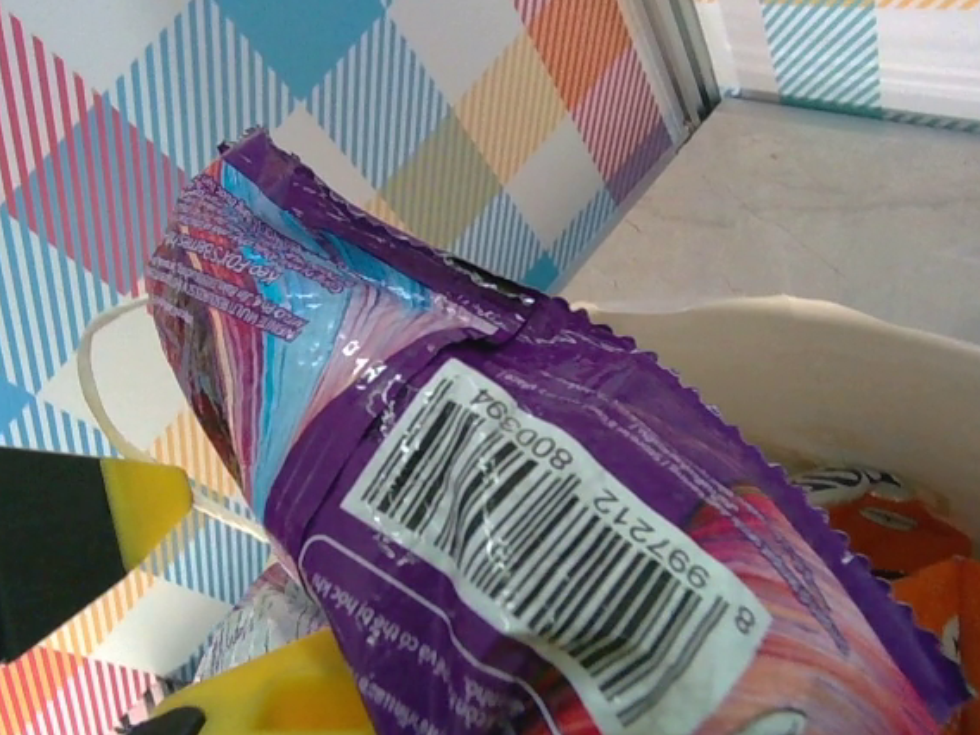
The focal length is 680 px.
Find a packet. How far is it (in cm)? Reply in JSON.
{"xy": [575, 590], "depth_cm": 5.6}
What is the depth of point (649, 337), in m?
0.22
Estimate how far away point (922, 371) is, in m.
0.17
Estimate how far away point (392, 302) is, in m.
0.07
